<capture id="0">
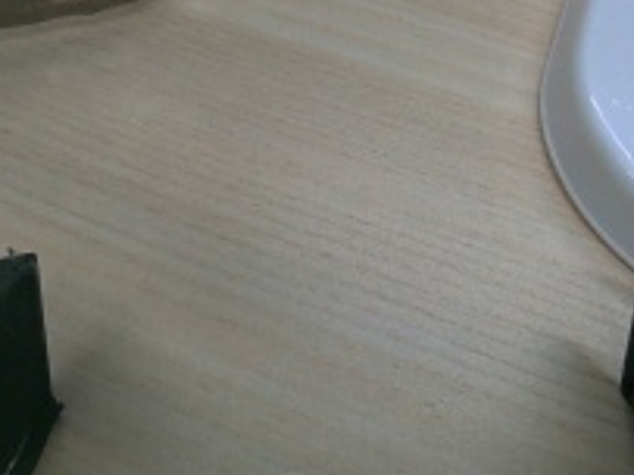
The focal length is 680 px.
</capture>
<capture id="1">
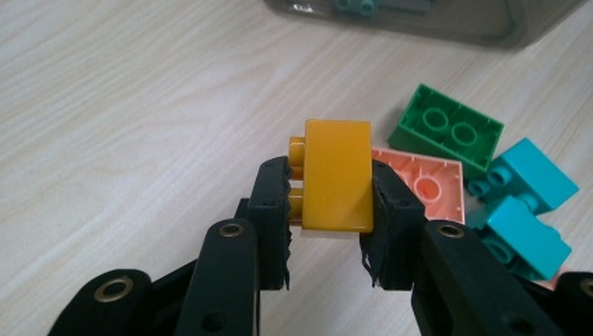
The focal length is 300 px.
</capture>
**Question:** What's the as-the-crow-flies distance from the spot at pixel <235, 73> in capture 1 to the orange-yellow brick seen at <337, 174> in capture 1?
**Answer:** Around 12.7 centimetres

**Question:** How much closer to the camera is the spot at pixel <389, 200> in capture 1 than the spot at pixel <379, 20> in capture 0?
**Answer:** 5.9 centimetres

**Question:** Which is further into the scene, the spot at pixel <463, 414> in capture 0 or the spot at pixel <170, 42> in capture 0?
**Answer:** The spot at pixel <170, 42> in capture 0

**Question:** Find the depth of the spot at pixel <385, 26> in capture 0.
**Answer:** Around 13.7 centimetres

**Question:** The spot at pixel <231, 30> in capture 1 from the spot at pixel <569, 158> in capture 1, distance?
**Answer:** Around 22.7 centimetres

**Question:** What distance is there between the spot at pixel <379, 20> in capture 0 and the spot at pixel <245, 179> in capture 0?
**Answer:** Around 4.6 centimetres

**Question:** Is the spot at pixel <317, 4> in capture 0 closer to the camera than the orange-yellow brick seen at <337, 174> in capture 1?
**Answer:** Nope

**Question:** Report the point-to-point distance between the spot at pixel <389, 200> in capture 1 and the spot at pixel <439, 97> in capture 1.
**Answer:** Around 11.0 centimetres

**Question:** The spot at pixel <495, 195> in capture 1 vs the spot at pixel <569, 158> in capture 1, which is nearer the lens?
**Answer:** The spot at pixel <495, 195> in capture 1

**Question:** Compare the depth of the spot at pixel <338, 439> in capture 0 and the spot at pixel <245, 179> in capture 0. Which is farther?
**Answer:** The spot at pixel <245, 179> in capture 0

